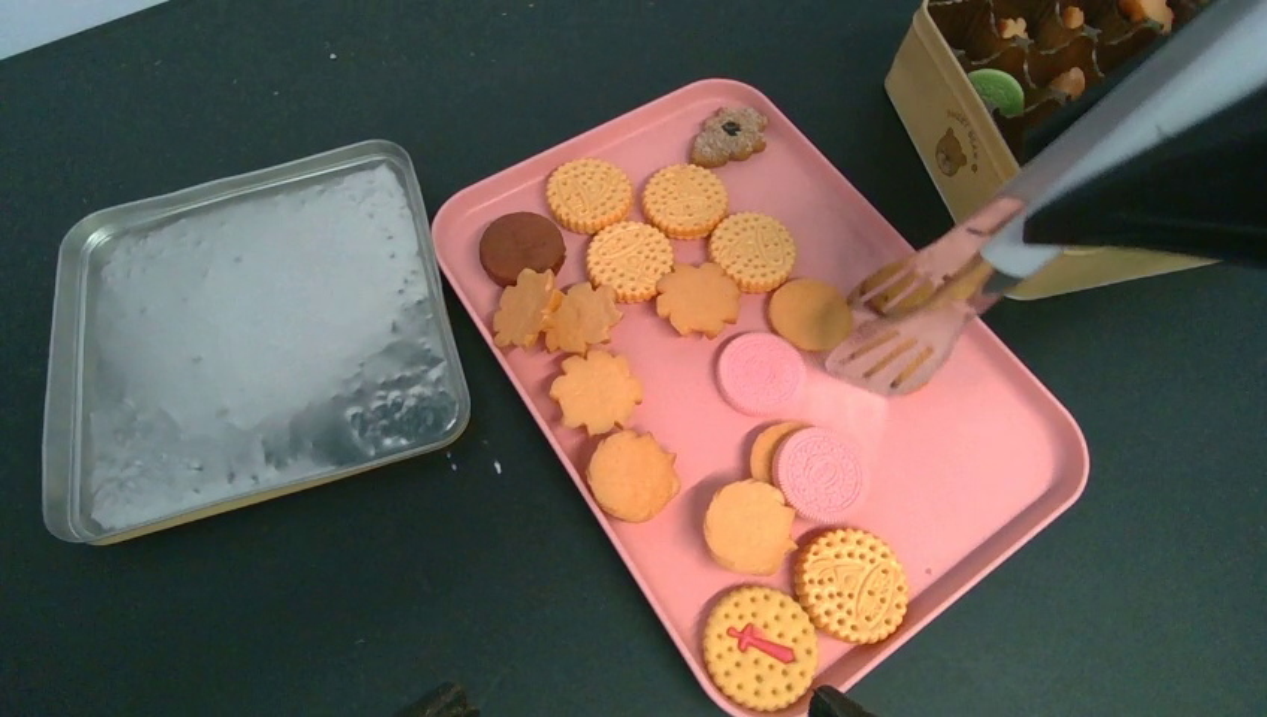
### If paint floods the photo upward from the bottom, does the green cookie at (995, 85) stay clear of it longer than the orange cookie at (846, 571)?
Yes

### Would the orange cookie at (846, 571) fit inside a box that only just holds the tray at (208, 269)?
Yes

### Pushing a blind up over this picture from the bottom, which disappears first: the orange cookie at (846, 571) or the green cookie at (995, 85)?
The orange cookie

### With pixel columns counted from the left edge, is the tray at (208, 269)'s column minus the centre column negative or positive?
Negative

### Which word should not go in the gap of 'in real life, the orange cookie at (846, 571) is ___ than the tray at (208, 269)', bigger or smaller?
Bigger

